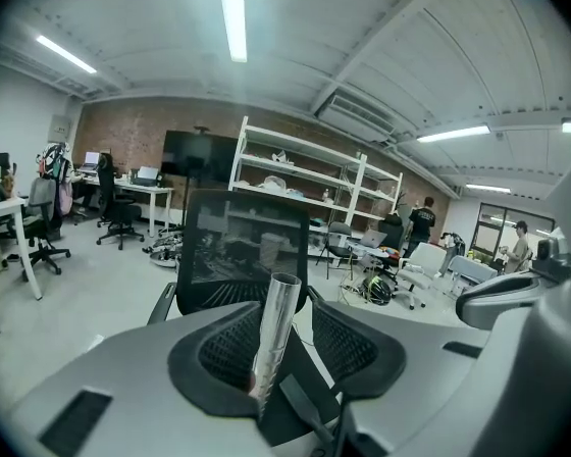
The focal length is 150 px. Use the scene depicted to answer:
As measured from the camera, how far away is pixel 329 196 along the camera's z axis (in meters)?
3.243

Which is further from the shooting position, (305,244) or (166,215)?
(166,215)

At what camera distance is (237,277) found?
1.848ft

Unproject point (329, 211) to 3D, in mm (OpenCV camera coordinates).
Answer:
(963, -367, 3280)

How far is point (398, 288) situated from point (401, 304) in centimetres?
44.2

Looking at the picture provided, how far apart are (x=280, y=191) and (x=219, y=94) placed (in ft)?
7.815

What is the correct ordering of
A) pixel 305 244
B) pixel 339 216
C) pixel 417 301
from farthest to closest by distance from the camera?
1. pixel 339 216
2. pixel 417 301
3. pixel 305 244

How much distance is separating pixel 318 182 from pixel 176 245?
2.779 metres

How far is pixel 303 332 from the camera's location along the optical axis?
118.0 cm

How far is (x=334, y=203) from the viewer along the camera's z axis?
3.255 metres

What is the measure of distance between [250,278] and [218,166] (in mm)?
2361

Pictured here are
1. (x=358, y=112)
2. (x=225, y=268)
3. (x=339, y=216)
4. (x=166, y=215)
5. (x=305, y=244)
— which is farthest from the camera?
(x=339, y=216)

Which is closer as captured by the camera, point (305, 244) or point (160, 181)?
point (305, 244)

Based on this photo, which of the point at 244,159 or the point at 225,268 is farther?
the point at 244,159

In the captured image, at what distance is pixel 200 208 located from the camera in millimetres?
525

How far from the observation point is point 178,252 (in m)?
1.719

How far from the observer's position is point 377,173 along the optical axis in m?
2.846

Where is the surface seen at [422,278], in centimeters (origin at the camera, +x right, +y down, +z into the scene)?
(196.8, 73.0, 173.4)

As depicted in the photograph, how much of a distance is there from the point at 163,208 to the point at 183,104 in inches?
84.64

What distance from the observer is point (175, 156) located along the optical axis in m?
2.173

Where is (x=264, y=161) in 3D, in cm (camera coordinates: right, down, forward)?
(-32.3, -102.8, 226.4)

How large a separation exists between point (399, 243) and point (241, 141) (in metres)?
3.389

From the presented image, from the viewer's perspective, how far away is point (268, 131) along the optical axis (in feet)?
7.080
